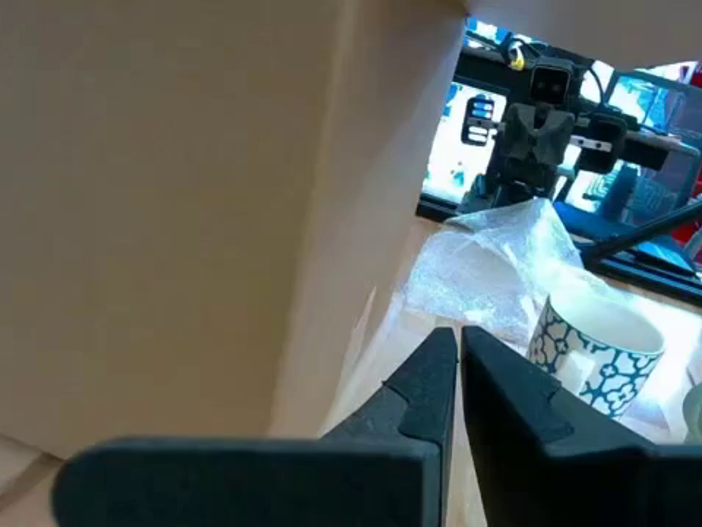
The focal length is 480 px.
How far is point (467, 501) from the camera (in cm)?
26.9
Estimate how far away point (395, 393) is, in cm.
7.2
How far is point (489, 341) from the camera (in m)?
0.09
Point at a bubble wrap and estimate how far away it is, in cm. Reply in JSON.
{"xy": [487, 284], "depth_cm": 52.5}
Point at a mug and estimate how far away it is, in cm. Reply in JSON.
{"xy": [597, 344], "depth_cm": 30.0}
